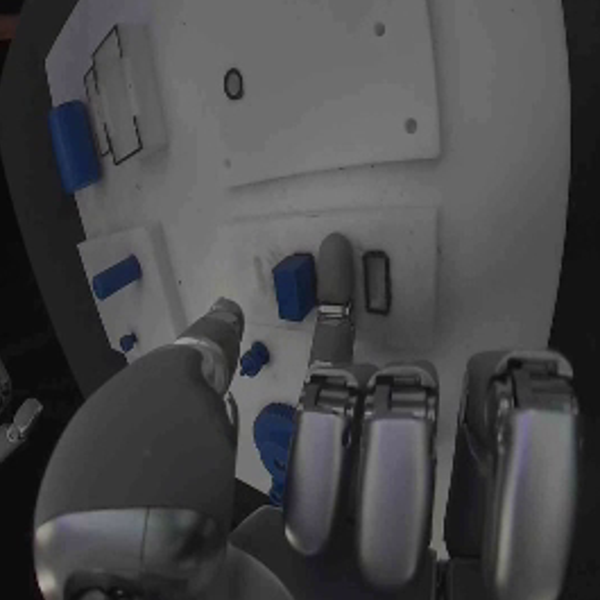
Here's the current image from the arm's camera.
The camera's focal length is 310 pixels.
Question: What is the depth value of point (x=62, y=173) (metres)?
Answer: Around 0.204m.

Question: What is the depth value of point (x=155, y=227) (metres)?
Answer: Around 0.204m.

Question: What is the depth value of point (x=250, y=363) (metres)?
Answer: Around 0.188m.

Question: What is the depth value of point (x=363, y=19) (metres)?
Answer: Around 0.096m.

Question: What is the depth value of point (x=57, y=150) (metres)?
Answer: Around 0.196m.

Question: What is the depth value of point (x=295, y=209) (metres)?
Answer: Around 0.150m.

